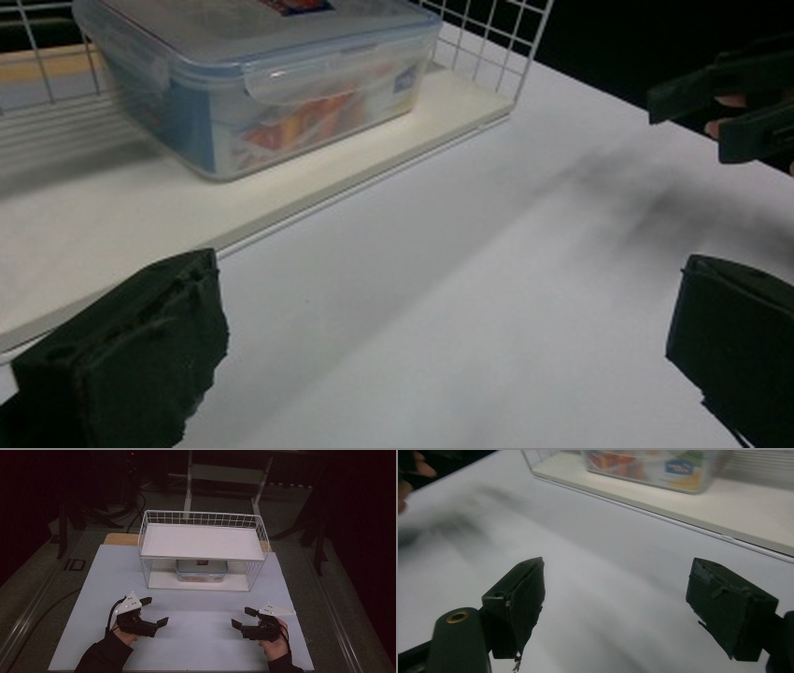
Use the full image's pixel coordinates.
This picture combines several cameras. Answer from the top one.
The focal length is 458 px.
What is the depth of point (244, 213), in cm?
23.6
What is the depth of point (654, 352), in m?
0.24
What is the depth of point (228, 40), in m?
0.22
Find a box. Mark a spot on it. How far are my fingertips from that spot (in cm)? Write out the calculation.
Where the fingertips would meet: at (442, 283), depth ≈ 11.4 cm
Box: at (263, 74), depth ≈ 21.8 cm
Ahead = object depth - fingertip depth = 21.8 - 11.4 = 10.4 cm
Right of the fingertips ≈ -7.7 cm
Down from the fingertips ≈ -9.3 cm
Distance = √(ahead² + right² + down²) = √(10.4² + (-7.7)² + (-9.3)²) = 15.9 cm
